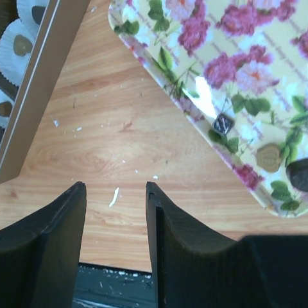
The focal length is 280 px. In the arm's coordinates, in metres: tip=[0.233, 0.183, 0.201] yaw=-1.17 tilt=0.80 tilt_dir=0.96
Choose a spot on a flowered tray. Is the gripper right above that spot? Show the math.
Flowered tray: at (267, 109)
Going straight down, the gripper lands at: (202, 139)
Offset right in the picture: about 0.063 m
Offset up in the picture: about 0.035 m
Picture right, in the arm's axes = (cos(yaw), sin(yaw)) = (cos(-1.17), sin(-1.17)) = (0.390, -0.921)
Picture up, in the arm's axes = (-sin(yaw), cos(yaw)) = (0.921, 0.390)
Move = offset right * picture right + offset up * picture up = 0.063 * (0.390, -0.921) + 0.035 * (0.921, 0.390) = (0.057, -0.044) m
Target = tip + move = (0.233, 0.183) + (0.057, -0.044) = (0.290, 0.139) m
Length of the move = sqrt(0.057^2 + (-0.044)^2) = 0.072 m
Lined up (within 0.02 m)? 0.072 >= 0.02, so no
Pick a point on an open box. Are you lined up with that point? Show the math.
Open box: at (33, 90)
Going straight down, the gripper lands at: (202, 139)
Offset right in the picture: about -0.207 m
Offset up in the picture: about 0.054 m
Picture right, in the arm's axes = (cos(yaw), sin(yaw)) = (cos(-1.17), sin(-1.17)) = (0.390, -0.921)
Picture up, in the arm's axes = (-sin(yaw), cos(yaw)) = (0.921, 0.390)
Move = offset right * picture right + offset up * picture up = -0.207 * (0.390, -0.921) + 0.054 * (0.921, 0.390) = (-0.031, 0.212) m
Target = tip + move = (0.233, 0.183) + (-0.031, 0.212) = (0.202, 0.395) m
Length of the move = sqrt((-0.031)^2 + 0.212^2) = 0.214 m
Lined up (within 0.02 m)? 0.214 >= 0.02, so no
